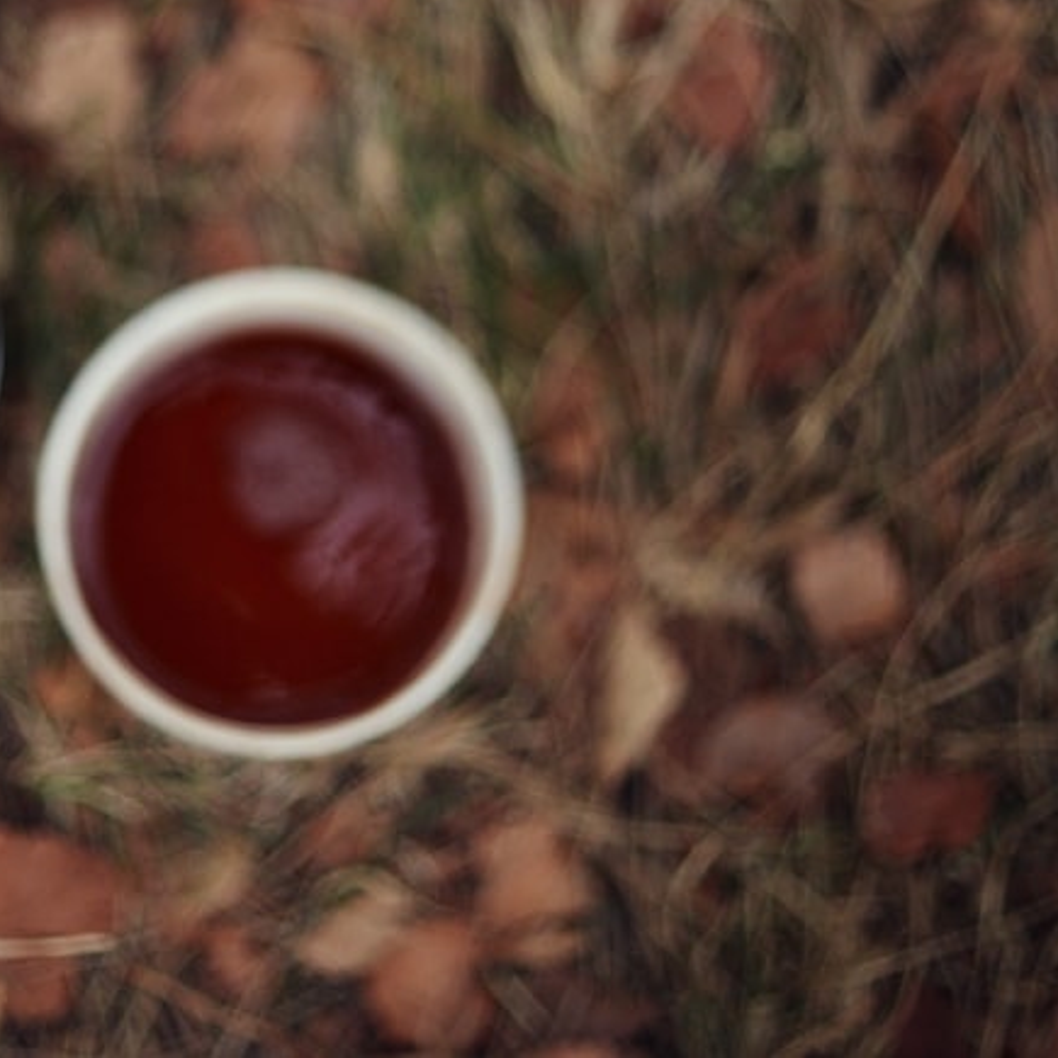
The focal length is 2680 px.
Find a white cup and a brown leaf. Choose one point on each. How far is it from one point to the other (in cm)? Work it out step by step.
White cup: pixel (361, 336), depth ≈ 44.1 cm
Brown leaf: pixel (23, 910), depth ≈ 45.0 cm
Offset in the image plane ≈ 11.2 cm
Depth offset = 45.0 − 44.1 = 0.9 cm
Total distance = √(offset in the image plane² + depth offset²) = √(11.2² + 0.9²) = 11.2 cm
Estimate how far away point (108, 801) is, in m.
0.454
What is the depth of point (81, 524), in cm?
43.7
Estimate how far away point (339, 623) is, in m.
0.440
